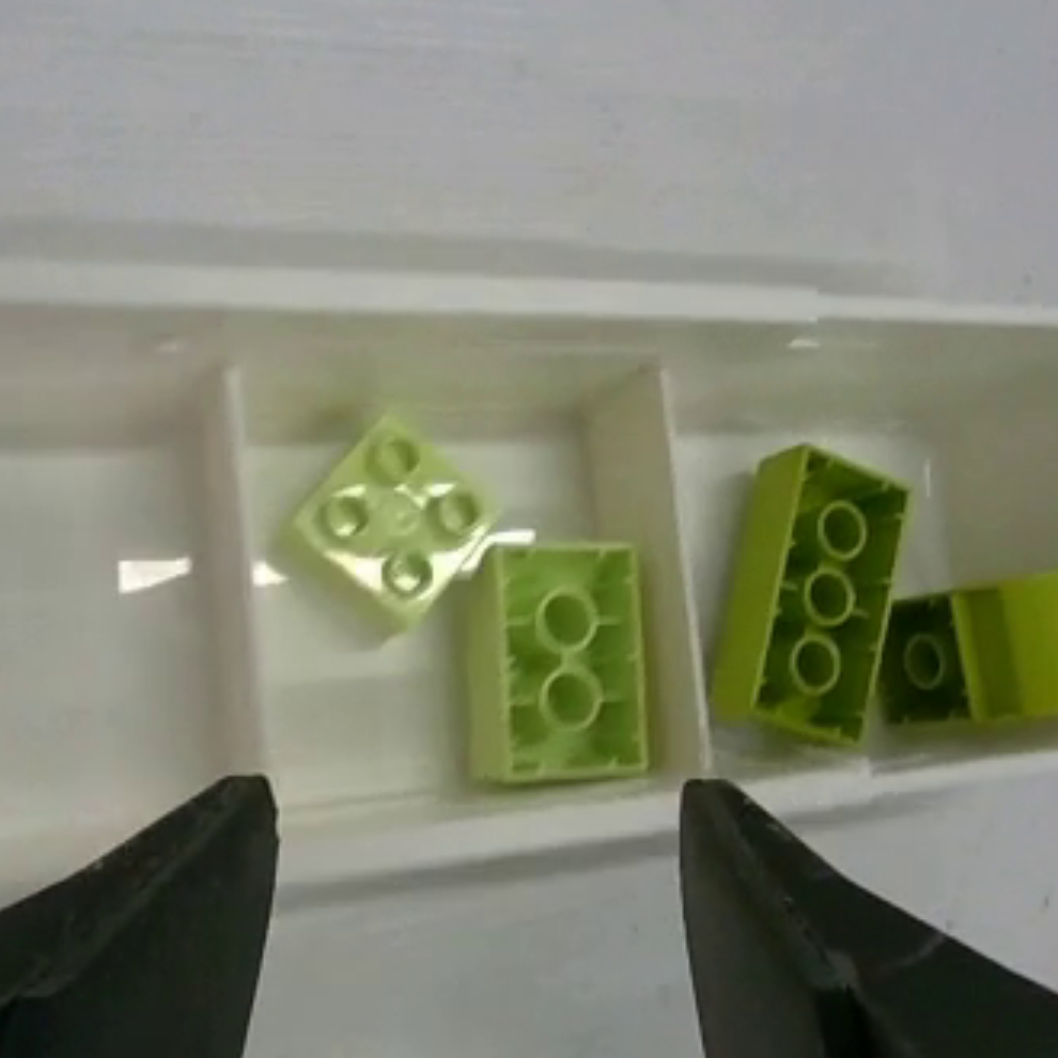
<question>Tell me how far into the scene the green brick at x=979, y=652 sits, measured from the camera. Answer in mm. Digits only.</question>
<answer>285</answer>
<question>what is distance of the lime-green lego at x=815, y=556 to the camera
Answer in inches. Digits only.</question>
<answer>11.2</answer>
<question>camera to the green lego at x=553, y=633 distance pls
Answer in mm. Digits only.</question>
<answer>260</answer>
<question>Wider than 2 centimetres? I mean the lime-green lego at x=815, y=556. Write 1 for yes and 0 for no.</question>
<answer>1</answer>
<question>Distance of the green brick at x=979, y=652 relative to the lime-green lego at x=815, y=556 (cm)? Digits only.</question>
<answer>4.3</answer>
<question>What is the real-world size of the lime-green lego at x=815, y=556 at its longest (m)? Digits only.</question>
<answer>0.066</answer>
